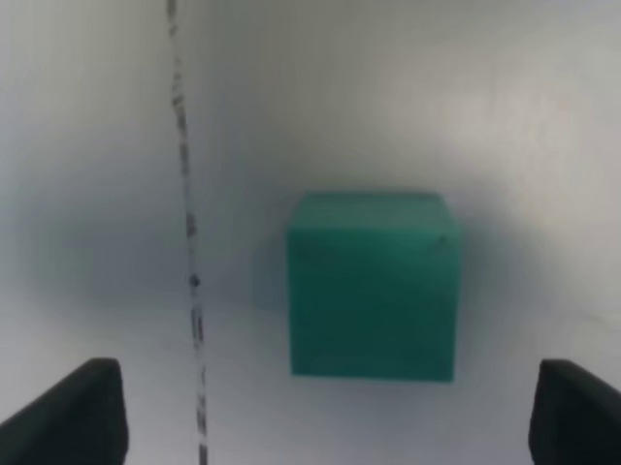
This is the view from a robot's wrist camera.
Tell me the distance between the camera and the point at (497, 94). In cm, please. Roughly is fine. Just the number. -> 17
Work out how far the point at (171, 183) is from the point at (28, 108). In cm, please. Roughly is fine. Just the number. -> 5
how far away is the point at (171, 183) from the camera in this shot
In cm, please. Roughly is fine. Just the number. -> 19
I'd like the distance from the camera to the point at (422, 430). In cm, please. Roughly is fine. Just the number. -> 21
Quick one: depth of the point at (28, 108) in cm? Roughly is fine. Just the number. -> 19
Where along the depth axis is the point at (305, 426), counting from the camera in cm? Roughly is fine. Just the number. -> 21
